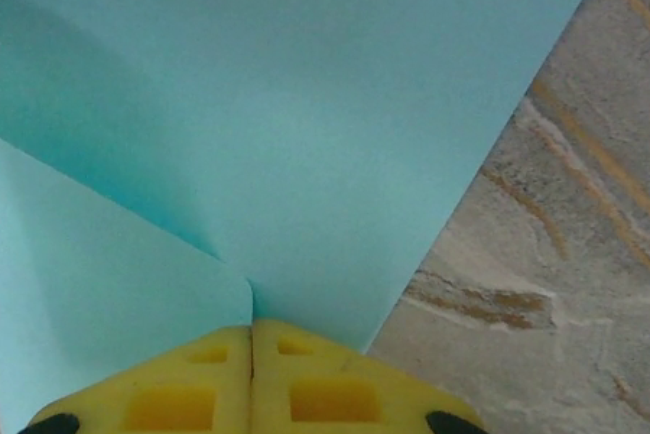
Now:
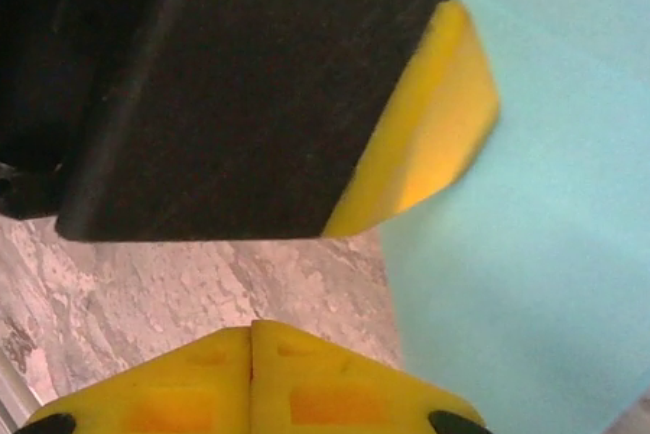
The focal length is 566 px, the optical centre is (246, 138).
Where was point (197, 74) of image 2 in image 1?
out of view
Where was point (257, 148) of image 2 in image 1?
out of view
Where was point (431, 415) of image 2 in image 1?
on the gripper
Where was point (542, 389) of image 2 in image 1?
out of view
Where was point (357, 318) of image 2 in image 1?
out of view
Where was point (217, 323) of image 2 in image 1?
out of view
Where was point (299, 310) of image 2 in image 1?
out of view
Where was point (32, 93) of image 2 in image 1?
out of view
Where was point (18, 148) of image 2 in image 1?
out of view
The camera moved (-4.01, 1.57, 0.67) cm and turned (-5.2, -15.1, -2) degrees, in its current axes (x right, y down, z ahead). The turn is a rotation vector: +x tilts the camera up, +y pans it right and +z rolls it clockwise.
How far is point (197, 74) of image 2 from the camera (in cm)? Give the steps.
Same point in image 1: out of view, so can't triangulate
Estimated depth ≈ 6.6 cm
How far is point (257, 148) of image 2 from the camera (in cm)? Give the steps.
Same point in image 1: out of view, so can't triangulate
Estimated depth ≈ 7.0 cm
